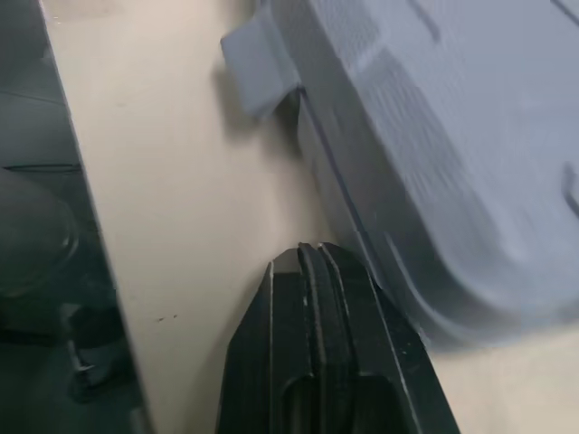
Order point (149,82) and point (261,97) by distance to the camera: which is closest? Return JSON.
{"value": "point (261,97)"}
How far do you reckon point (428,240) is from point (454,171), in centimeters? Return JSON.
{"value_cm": 1.3}
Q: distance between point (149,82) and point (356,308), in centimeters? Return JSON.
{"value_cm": 10.8}
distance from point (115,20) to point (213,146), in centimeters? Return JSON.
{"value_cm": 7.1}
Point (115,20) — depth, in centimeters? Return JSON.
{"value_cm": 13.5}
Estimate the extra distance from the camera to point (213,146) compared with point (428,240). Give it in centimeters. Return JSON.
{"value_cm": 5.4}
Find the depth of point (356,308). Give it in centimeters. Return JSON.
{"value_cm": 6.4}
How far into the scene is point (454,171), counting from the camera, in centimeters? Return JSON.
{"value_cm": 6.2}
